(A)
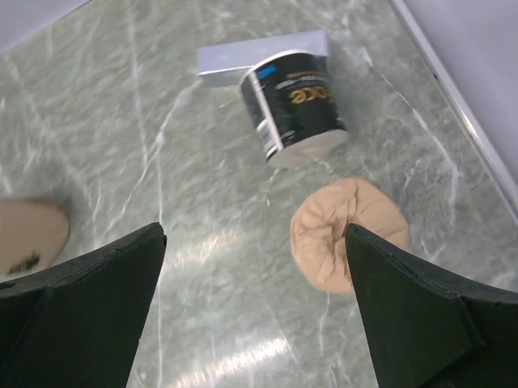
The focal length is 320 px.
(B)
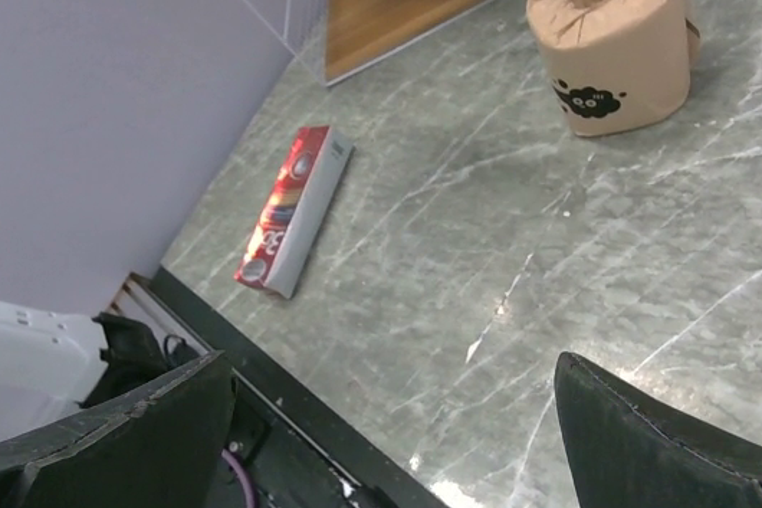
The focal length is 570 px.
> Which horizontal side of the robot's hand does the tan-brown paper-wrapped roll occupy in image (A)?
Right.
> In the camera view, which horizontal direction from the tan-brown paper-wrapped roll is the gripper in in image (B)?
Left.
